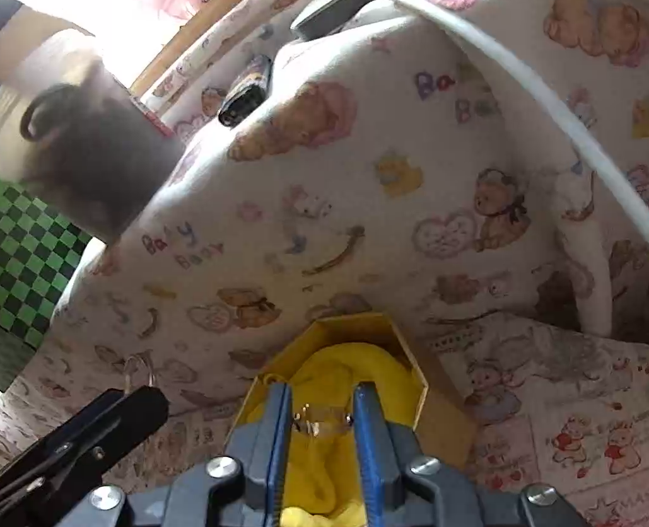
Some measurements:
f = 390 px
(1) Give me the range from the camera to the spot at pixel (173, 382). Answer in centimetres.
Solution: 26.0 cm
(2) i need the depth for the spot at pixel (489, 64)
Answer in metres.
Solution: 0.094 m
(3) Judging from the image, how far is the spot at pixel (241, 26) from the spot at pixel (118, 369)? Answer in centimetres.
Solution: 24.9 cm
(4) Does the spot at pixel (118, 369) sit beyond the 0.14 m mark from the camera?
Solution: yes
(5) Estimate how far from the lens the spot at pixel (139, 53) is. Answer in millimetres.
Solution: 276 mm
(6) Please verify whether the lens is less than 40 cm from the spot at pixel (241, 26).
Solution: yes
